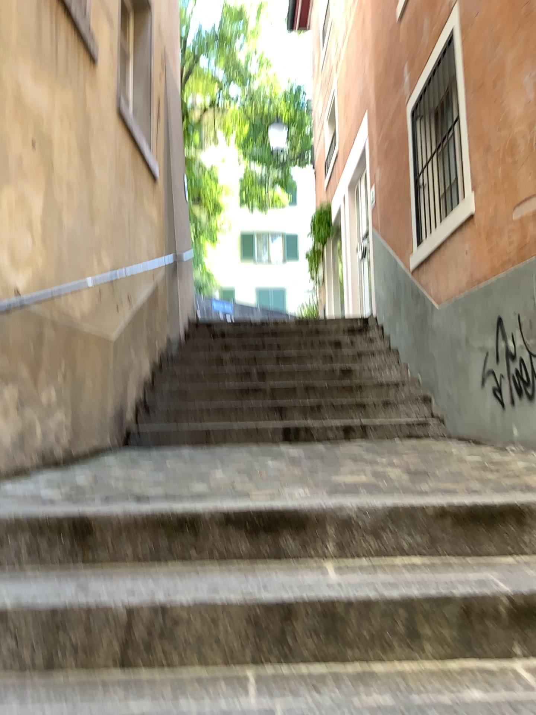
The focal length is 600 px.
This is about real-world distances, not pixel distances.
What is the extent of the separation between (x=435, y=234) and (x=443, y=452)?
2.28 metres

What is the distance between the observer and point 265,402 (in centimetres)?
484

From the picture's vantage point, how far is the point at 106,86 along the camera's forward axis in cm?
418

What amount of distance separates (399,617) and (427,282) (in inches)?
149

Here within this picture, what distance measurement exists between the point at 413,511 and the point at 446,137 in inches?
141

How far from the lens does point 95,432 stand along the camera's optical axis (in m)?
3.61

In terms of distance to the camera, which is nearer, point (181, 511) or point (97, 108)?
point (181, 511)

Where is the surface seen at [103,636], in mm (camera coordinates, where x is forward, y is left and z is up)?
(1373, 382, -648)

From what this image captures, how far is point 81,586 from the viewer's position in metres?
1.48

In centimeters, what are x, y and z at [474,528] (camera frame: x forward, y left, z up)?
(173, -59, -50)

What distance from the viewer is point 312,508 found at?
172 cm

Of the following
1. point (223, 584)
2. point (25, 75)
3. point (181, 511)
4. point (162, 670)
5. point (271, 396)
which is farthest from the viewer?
point (271, 396)

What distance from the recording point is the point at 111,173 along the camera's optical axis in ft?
14.4

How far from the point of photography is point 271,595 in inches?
56.4

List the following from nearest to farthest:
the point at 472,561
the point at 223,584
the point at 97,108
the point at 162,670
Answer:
1. the point at 162,670
2. the point at 223,584
3. the point at 472,561
4. the point at 97,108

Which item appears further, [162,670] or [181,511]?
[181,511]

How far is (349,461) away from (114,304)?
7.38 ft

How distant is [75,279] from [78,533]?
2.01 metres

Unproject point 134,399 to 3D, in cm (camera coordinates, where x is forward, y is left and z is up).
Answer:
(474, 107, -35)

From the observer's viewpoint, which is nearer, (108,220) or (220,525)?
(220,525)

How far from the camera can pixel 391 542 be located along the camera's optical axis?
169 cm

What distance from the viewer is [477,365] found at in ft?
11.8

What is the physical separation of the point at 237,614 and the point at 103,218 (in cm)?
331
